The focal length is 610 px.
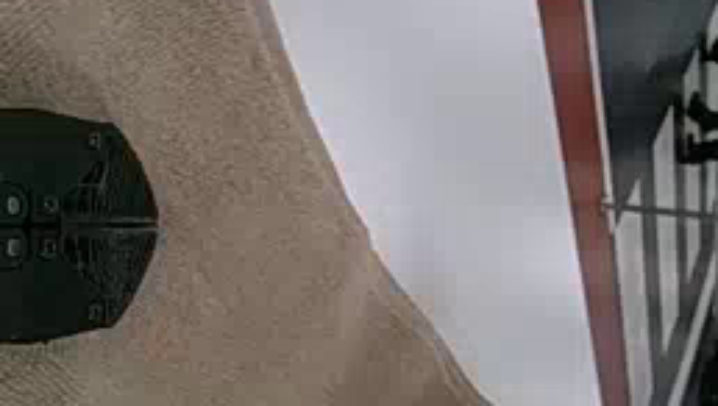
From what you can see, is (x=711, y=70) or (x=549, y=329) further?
(x=711, y=70)

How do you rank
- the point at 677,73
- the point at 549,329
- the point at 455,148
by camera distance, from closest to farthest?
the point at 455,148, the point at 549,329, the point at 677,73

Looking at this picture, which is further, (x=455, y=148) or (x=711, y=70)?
(x=711, y=70)

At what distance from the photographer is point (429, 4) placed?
359mm

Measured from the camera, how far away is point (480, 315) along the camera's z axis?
0.457 metres

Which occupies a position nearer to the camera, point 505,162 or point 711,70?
point 505,162

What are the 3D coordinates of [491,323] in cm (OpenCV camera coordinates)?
(10.4, 9.6, 47.2)

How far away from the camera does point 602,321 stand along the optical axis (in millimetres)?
3695

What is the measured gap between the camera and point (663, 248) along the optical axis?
15.982 feet

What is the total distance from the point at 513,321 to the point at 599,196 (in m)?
3.119

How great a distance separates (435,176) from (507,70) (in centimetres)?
11.3

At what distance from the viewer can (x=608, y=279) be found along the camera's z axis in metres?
3.674

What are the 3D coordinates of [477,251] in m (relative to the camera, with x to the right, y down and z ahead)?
(0.086, 0.036, 0.439)

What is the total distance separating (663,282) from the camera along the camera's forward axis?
4.997 m

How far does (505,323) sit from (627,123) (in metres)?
3.592

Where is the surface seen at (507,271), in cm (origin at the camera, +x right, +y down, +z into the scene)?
(12.0, 5.5, 48.5)

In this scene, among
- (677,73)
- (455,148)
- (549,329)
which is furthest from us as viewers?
(677,73)

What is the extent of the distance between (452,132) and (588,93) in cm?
290.9

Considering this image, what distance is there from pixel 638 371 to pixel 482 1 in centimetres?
493.6

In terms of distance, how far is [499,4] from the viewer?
421mm

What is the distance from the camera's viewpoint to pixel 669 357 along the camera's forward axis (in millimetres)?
5558

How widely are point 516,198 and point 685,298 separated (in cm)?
632.7

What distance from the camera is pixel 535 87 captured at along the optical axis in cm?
47.9
